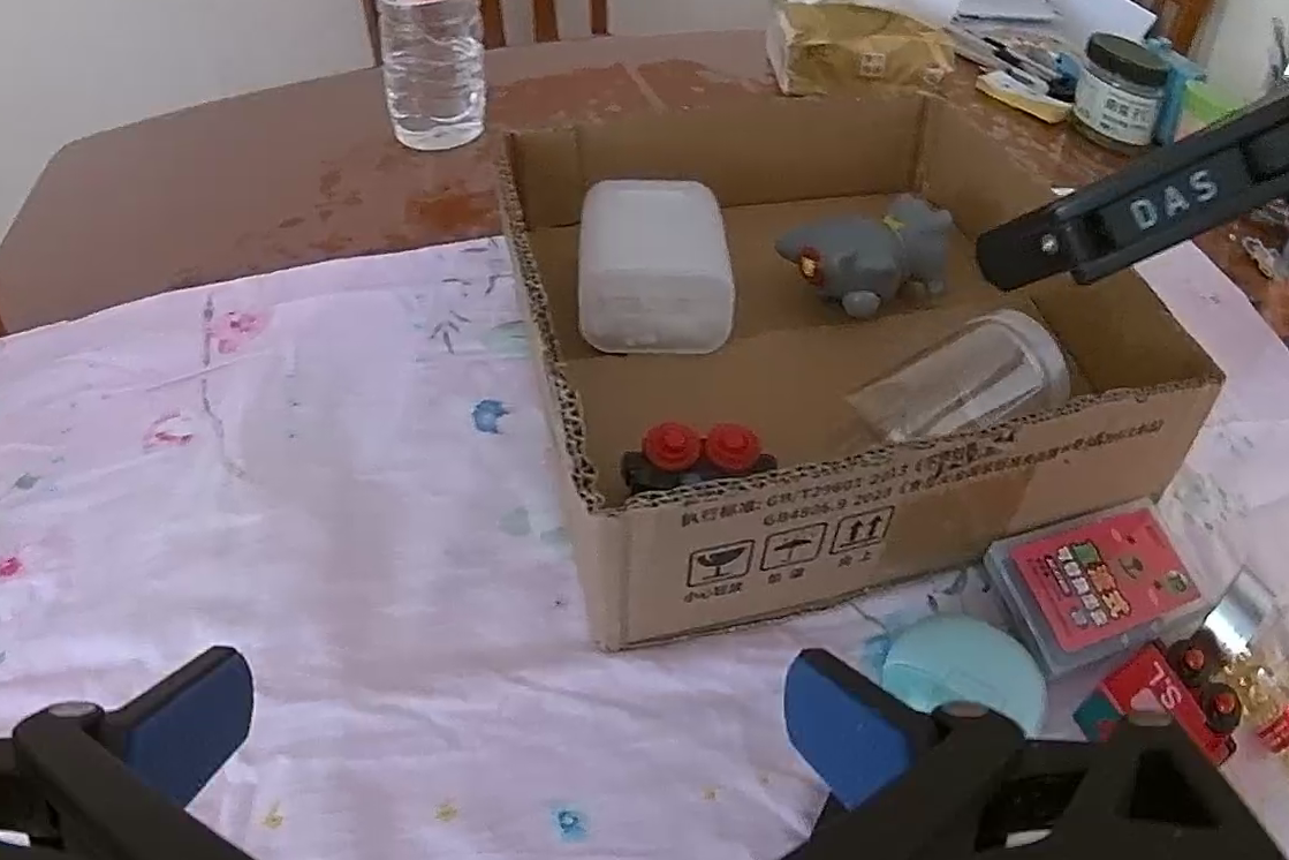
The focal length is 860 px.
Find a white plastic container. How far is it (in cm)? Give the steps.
Location: (652, 261)
Edge pixels: (577, 267), (732, 267)
Size in pixels = 732 - 577 = 155 px
Actual size ≈ 6.2 cm
Distance from the camera = focal length × actual size / size in pixels = 860 × 6.2 / 155 = 34.4 cm
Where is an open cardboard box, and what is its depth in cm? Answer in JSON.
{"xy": [874, 558], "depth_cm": 26.6}
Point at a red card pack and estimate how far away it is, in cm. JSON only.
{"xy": [1092, 593], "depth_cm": 24.9}
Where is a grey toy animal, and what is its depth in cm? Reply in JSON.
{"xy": [869, 251], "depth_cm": 33.6}
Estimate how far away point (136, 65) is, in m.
1.141
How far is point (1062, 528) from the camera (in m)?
0.268
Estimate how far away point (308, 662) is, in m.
0.282
